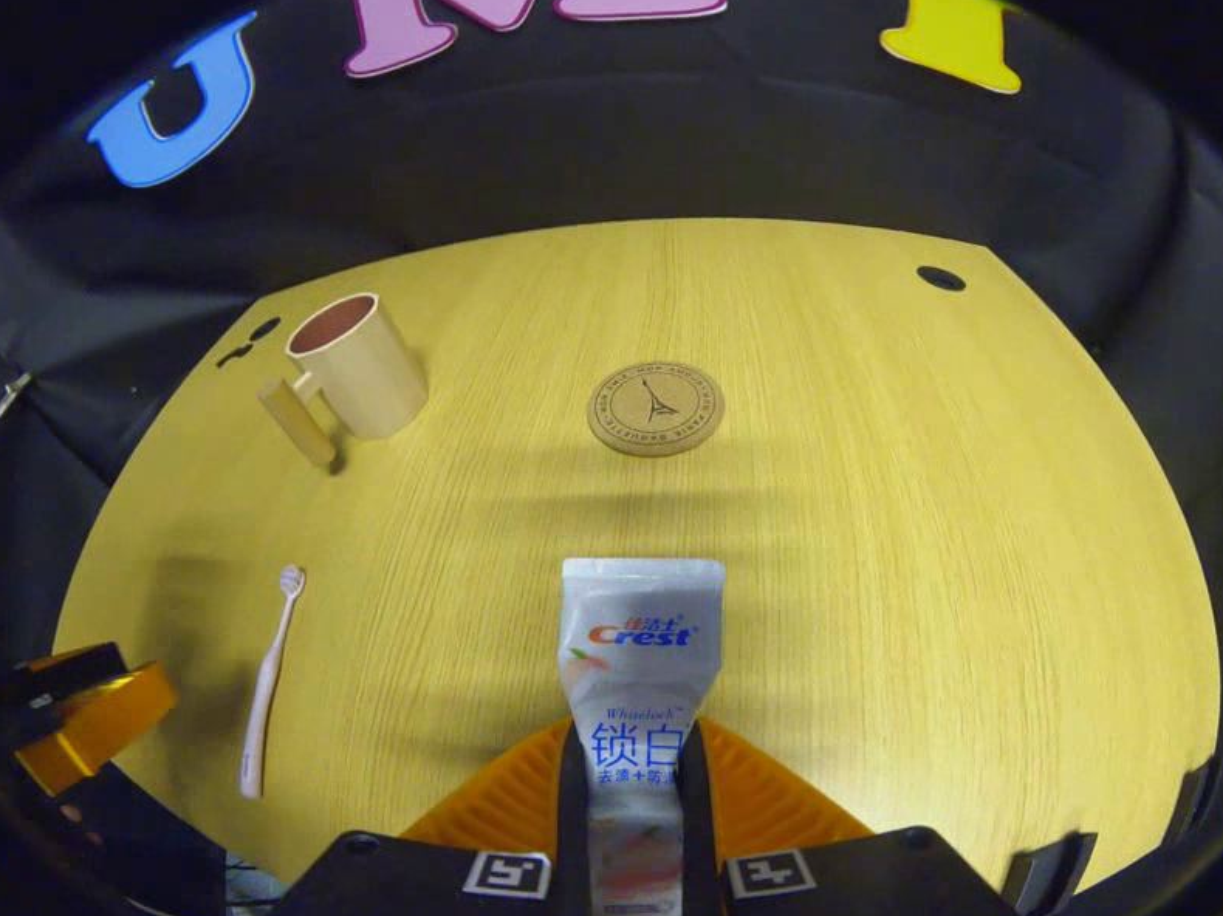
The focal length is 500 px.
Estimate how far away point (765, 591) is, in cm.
25.3
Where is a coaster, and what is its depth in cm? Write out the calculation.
Position in the image: (655, 409)
Edges: (590, 410), (723, 410)
Span in the image = 723 − 590 = 133 px
Physical span ≈ 9.1 cm
Distance = focal length × physical span / span in the image = 500 × 9.1 / 133 = 34.2 cm
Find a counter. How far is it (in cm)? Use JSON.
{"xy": [952, 559], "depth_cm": 24.4}
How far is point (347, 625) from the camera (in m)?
0.27
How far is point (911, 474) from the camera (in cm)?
28.1
